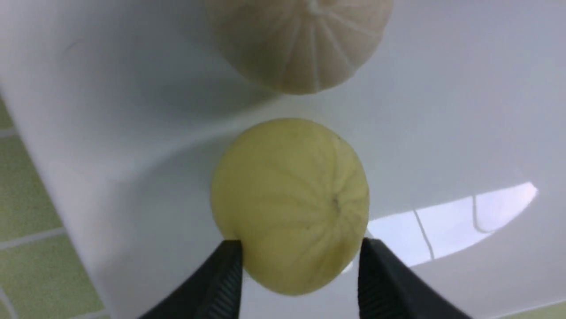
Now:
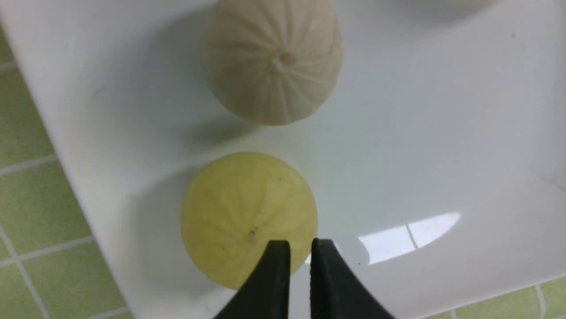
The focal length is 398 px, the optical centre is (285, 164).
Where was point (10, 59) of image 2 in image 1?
out of view
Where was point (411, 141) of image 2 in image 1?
[458, 119]
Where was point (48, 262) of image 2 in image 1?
[15, 256]
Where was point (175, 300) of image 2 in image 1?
hidden
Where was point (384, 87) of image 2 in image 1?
[431, 49]
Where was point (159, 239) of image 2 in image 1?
[149, 233]
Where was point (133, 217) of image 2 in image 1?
[115, 206]
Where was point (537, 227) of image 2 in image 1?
out of view
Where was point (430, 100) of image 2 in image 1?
[486, 68]
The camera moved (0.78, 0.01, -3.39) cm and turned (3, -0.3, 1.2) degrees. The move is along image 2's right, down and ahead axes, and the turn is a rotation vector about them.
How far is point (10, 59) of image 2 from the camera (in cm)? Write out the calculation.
In image 1: out of view, so can't triangulate
Depth by eye ≈ 16.4 cm
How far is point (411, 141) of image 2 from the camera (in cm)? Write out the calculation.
In image 1: (458, 119)
Lens distortion: small
With the camera's turn undone = (458, 119) rotated by (-3, 0.3, -1.2) degrees = (459, 136)
Parallax in x = 459 - 411 = 48 px
Pixels from centre = 459 - 285 = 174 px
Depth = (focal length × move right - pixels from centre × move ahead) / parallax = (398 × 0.78 - 174 × (-3.39)) / 48 = (310.44 - (-589.86)) / 48 = 900.3 / 48 = 18.8 cm
